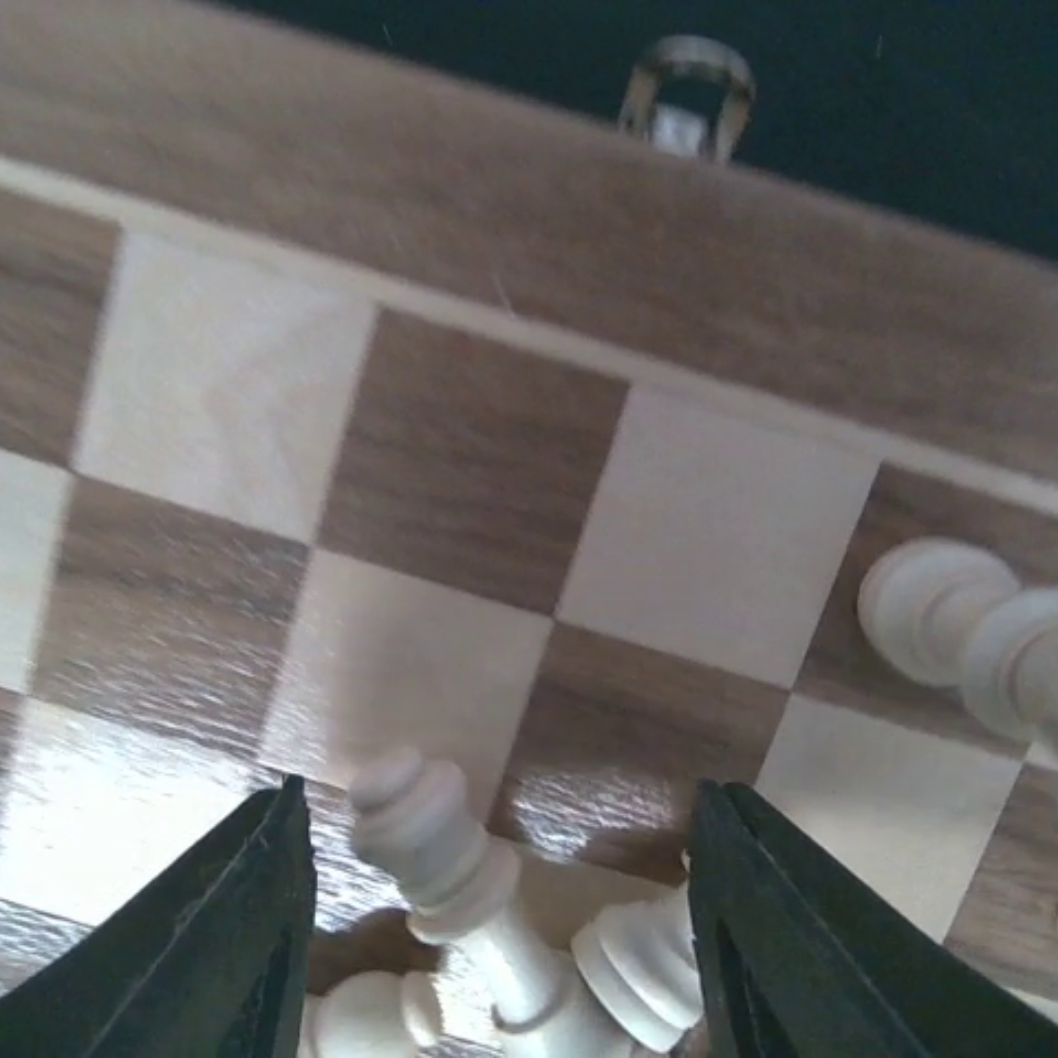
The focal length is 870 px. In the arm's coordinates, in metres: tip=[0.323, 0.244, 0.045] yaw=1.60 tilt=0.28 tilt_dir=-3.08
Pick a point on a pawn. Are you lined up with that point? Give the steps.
Pawn: at (380, 1015)
Going straight down, the gripper lands at: (501, 831)
Offset right in the image ≈ -0.015 m
Offset up in the image ≈ -0.031 m
Image right, in the arm's axes = (cos(yaw), sin(yaw)) = (cos(1.60), sin(1.60)) = (-0.029, 1.000)
Image up, in the arm's axes = (-sin(yaw), cos(yaw)) = (-1.000, -0.029)
Move = offset right * image right + offset up * image up = -0.015 * (-0.029, 1.000) + (-0.031) * (-1.000, -0.029) = (0.031, -0.014) m
Target = tip + move = (0.323, 0.244) + (0.031, -0.014) = (0.354, 0.230) m
Distance to move = sqrt(0.031^2 + (-0.014)^2) = 0.034 m
Lined up (within 0.02 m)? 0.034 >= 0.02, so no
